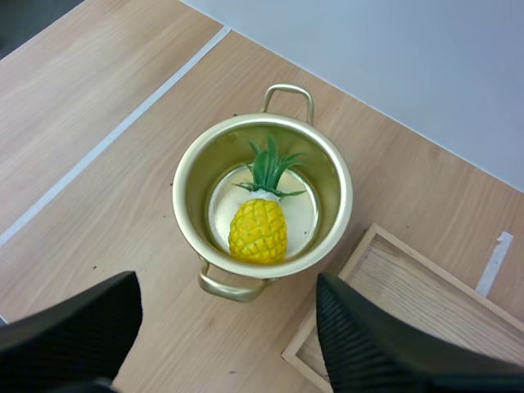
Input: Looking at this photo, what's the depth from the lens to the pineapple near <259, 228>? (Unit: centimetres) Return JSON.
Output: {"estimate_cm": 29.1}
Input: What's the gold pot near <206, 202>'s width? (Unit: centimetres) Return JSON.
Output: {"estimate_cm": 16.3}
